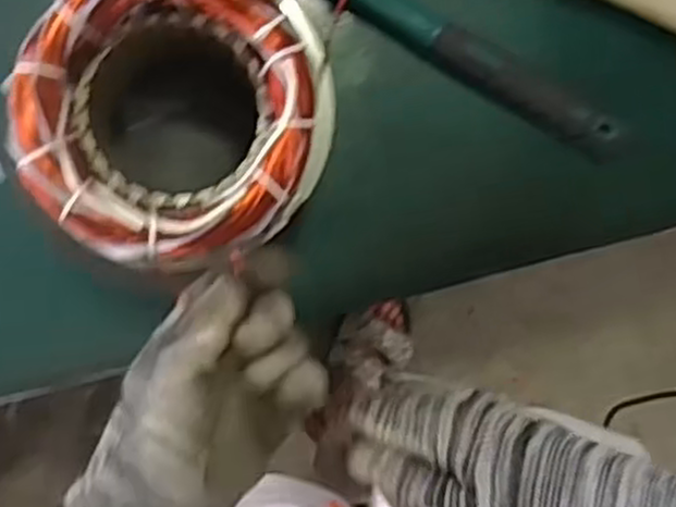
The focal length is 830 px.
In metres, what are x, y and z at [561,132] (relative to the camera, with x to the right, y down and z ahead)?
(0.138, -0.077, 0.525)

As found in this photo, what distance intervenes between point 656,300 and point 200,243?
1124 millimetres

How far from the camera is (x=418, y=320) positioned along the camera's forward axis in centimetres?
127.3

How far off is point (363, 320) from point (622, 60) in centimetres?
70.8

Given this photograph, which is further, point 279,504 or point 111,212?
point 279,504

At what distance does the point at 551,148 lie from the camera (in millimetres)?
530

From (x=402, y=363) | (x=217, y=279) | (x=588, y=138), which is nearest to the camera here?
(x=217, y=279)

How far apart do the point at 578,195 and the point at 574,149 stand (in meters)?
0.03

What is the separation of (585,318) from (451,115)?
0.85 meters

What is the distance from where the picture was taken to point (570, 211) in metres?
0.54

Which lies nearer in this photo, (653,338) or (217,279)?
(217,279)

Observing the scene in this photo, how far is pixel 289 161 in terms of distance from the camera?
36.1cm

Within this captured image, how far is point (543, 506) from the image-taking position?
0.34 metres

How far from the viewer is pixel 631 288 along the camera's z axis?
52.36 inches

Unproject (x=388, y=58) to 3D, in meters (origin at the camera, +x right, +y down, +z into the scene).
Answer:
(0.032, -0.126, 0.529)

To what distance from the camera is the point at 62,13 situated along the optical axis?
33.9cm

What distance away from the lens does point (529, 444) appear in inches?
13.98

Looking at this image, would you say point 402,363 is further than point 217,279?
Yes

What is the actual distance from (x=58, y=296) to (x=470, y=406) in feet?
1.05

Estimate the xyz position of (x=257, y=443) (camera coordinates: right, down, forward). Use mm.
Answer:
(-37, 84, 374)

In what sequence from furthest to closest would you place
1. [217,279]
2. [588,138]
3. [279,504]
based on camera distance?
[279,504], [588,138], [217,279]

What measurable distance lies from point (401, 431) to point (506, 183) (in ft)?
0.76

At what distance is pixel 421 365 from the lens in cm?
127.5
